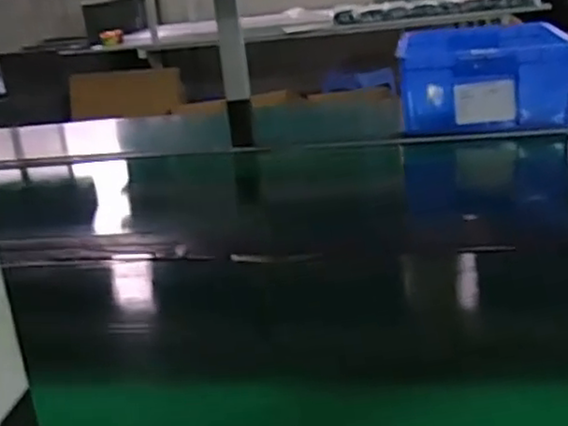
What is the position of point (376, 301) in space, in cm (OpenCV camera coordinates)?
(20.5, 19.5, 154.3)

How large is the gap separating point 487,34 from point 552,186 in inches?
18.32

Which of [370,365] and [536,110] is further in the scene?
[370,365]

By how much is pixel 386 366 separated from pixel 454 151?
0.523 meters

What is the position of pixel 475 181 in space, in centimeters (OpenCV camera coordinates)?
(37.1, -6.2, 135.3)

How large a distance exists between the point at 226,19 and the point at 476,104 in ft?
1.546

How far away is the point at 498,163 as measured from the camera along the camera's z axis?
1.321m

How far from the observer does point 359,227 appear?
151.0 cm

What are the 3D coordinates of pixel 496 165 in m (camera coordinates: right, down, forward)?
(0.401, -0.091, 1.325)

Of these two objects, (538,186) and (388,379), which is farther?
(388,379)

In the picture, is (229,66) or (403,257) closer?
(229,66)

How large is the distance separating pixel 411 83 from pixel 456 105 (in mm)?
91

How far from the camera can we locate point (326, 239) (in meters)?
1.541

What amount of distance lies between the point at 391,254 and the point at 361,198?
0.444 feet

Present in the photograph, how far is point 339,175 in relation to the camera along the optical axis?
148.2 cm

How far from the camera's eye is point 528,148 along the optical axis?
4.248 ft

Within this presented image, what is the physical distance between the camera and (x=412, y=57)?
4.019 ft

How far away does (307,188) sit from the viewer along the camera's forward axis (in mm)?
1511

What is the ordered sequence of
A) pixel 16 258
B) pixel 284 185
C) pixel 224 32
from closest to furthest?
pixel 16 258 < pixel 224 32 < pixel 284 185

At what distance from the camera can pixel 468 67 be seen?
1202mm

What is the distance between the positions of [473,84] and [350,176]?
13.82 inches

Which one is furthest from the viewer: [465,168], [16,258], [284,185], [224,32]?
[284,185]

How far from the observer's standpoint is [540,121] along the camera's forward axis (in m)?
1.273
